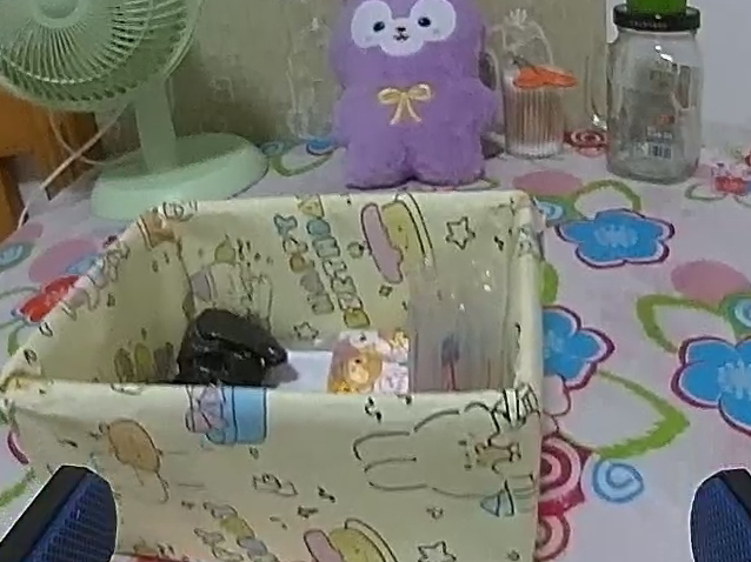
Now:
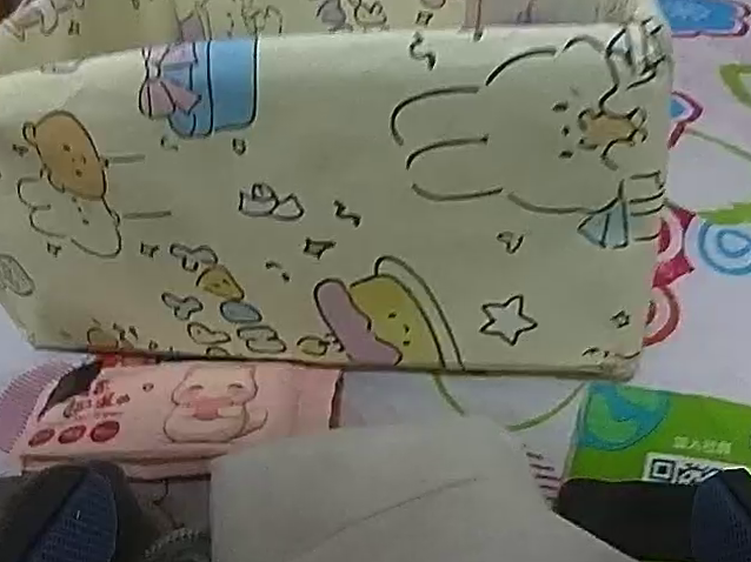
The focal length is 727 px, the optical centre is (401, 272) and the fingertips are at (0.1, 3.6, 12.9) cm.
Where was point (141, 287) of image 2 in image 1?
[180, 524]
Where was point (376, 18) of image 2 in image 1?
[347, 288]
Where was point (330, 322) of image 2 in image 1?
[314, 554]
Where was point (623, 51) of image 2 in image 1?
[502, 411]
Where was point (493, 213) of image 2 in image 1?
[423, 497]
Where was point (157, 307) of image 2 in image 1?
[190, 536]
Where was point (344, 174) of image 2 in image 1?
[324, 473]
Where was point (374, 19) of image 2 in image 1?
[346, 289]
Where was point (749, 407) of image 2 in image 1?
out of view
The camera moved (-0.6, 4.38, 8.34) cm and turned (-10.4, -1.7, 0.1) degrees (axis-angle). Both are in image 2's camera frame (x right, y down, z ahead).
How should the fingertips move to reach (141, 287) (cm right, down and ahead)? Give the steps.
In image 1: (180, 524)
Lens distortion: too large to triangulate
Estimated depth ≈ 18.7 cm
Right of the camera ≈ -7.0 cm
Down from the camera ≈ 0.4 cm
Offset = (right, down, depth) - fingertips = (-7.0, 0.4, 18.7) - (0.1, 3.6, 12.9) = (-7.1, -3.2, 5.8) cm
If I closed now, would that point be between the fingertips? no
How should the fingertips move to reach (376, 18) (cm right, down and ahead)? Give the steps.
In image 1: (347, 288)
Lens distortion: too large to triangulate
Estimated depth ≈ 27.6 cm
Right of the camera ≈ -1.0 cm
Down from the camera ≈ -10.1 cm
Offset = (right, down, depth) - fingertips = (-1.0, -10.1, 27.6) - (0.1, 3.6, 12.9) = (-1.1, -13.7, 14.7) cm
If I closed now, would that point be between the fingertips? no
